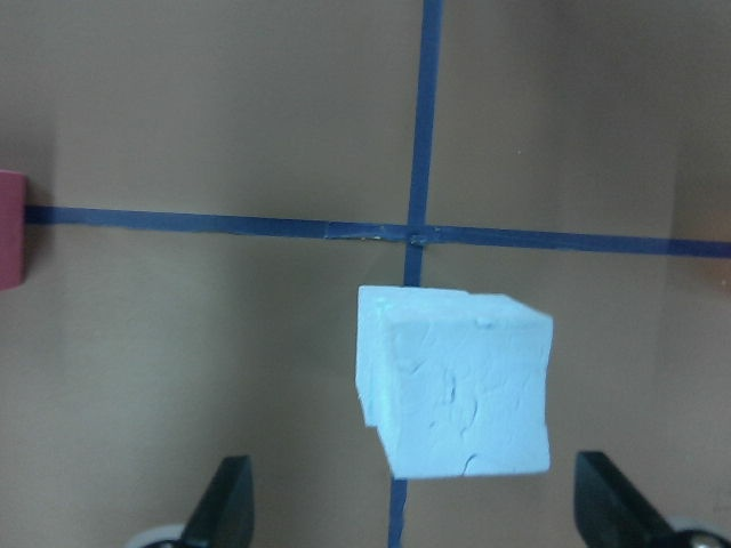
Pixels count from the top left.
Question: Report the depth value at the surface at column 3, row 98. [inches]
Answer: 11.7 in.

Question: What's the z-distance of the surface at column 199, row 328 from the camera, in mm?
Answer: 328 mm.

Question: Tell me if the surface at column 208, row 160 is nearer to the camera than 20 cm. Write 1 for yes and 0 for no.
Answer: 0

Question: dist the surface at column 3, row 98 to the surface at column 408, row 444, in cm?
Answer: 29.1 cm.

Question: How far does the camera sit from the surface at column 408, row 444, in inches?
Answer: 8.3 in.

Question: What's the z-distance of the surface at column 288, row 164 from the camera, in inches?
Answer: 12.6 in.

